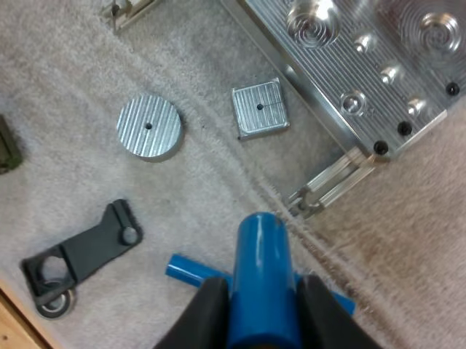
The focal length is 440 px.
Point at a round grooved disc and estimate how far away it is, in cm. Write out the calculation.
Pixel: (149, 127)
Endpoints: (121, 111), (180, 144)
Apparent size = √((180 - 121)² + (144 - 111)²) = 68 px
Actual size ≈ 5.1 cm
Depth = focal length × actual size / apparent size = 440 × 5.1 / 68 = 33.0 cm
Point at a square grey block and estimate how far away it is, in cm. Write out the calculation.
Pixel: (259, 105)
Endpoints: (253, 86), (265, 135)
Apparent size = √((265 - 253)² + (135 - 86)²) = 50 px
Actual size ≈ 4.0 cm
Depth = focal length × actual size / apparent size = 440 × 4.0 / 50 = 35.2 cm
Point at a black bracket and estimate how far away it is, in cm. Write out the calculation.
Pixel: (91, 249)
Endpoints: (71, 237), (93, 272)
Apparent size = √((93 - 71)² + (272 - 237)²) = 41 px
Actual size ≈ 3.2 cm
Depth = focal length × actual size / apparent size = 440 × 3.2 / 41 = 34.3 cm
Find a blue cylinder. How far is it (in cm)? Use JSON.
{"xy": [263, 305], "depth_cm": 9.2}
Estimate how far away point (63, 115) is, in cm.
37.2
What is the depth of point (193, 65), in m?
0.378
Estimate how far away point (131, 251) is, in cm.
36.3
